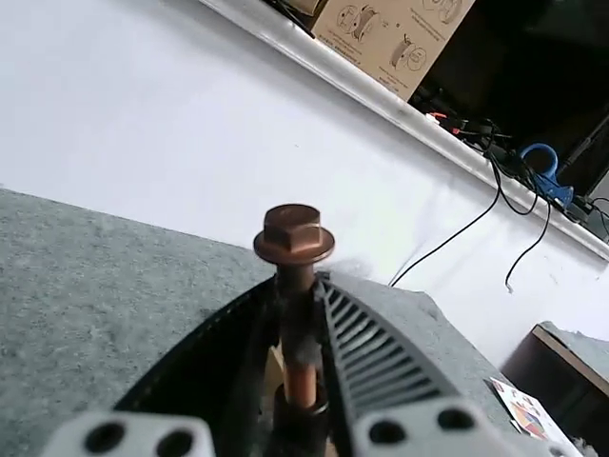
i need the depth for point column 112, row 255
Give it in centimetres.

39.9 centimetres

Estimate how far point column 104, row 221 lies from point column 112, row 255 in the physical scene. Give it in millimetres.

61 millimetres

